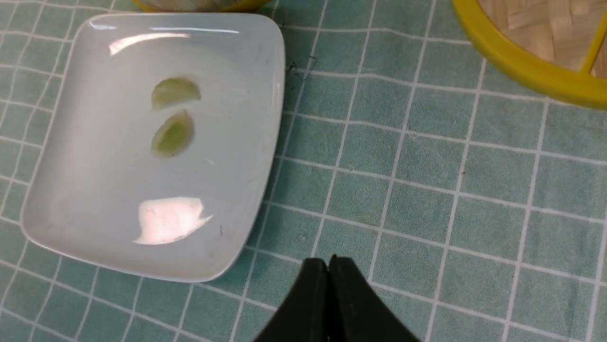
- I'd like to know the distance between the spot at <368, 72> and the spot at <291, 43>. Report lengths in meters.
- Approx. 0.079 m
- Would you say the spot at <215, 299> lies more than 0.7 m from where the camera is?
- Nope
- How far is the spot at <215, 299> located from the spot at <355, 312>? Report lengths in meters.
- Approx. 0.289 m
- Estimate the distance that separates the spot at <261, 203> and the spot at <508, 166>. Report lengths in meters.
- Approx. 0.184 m
- Where along the depth axis is the spot at <427, 133>, counting from the camera? Report lengths in meters.
- Approx. 0.329 m
- Depth check: is the spot at <355, 312> in front of the spot at <368, 72> from the camera's point of view?
- Yep
- Let me know the depth of the spot at <291, 43>. Report lengths in meters.
- Approx. 0.383 m
- From where this photo was taken, how far away is the spot at <261, 203>? Report lengths in meters.
- Approx. 0.337 m
